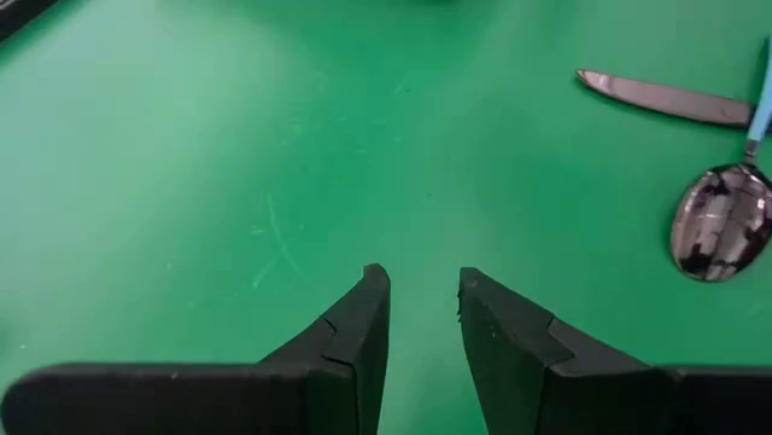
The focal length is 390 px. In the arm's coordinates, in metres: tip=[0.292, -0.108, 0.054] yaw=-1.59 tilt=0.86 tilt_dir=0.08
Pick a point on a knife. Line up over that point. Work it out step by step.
Knife: pixel (706, 108)
Spot straight below the gripper: (432, 342)
Offset right in the image ≈ 0.150 m
Offset up in the image ≈ 0.113 m
Image right, in the arm's axes = (cos(yaw), sin(yaw)) = (cos(-1.59), sin(-1.59)) = (-0.019, -1.000)
Image up, in the arm's axes = (-sin(yaw), cos(yaw)) = (1.000, -0.019)
Move = offset right · image right + offset up · image up = 0.150 · (-0.019, -1.000) + 0.113 · (1.000, -0.019) = (0.110, -0.152) m
New position = tip + move = (0.292, -0.108) + (0.110, -0.152) = (0.402, -0.260) m
Length of the move = √(0.110² + (-0.152)²) = 0.188 m
Lined up before moving (within 0.02 m)? 0.188 ≥ 0.02, so no
